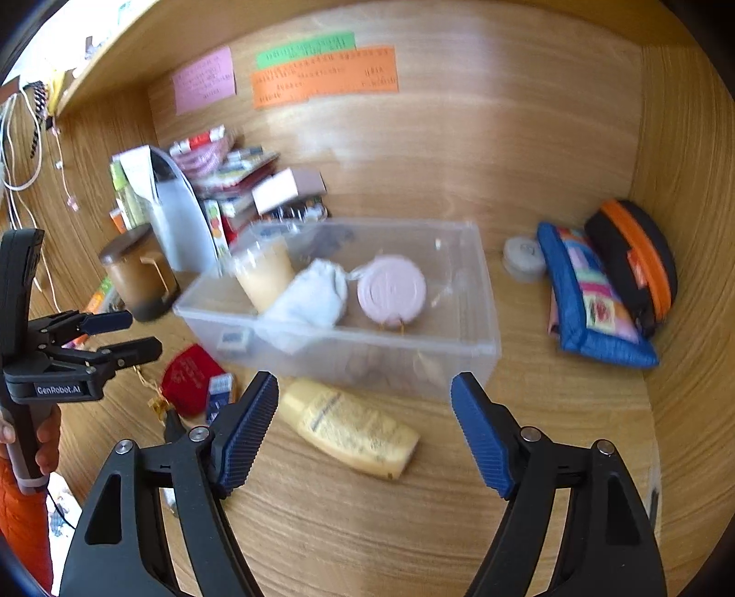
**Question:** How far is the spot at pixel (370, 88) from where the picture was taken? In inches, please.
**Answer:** 10.6 in.

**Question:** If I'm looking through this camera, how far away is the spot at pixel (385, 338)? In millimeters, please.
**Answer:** 169 mm.

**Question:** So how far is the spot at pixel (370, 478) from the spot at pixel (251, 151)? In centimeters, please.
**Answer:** 41.2 cm.

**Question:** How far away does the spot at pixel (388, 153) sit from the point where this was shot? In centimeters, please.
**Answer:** 32.3 cm.

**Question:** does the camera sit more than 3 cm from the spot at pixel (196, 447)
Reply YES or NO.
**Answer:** YES.

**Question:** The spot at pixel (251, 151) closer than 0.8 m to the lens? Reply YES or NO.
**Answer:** YES.

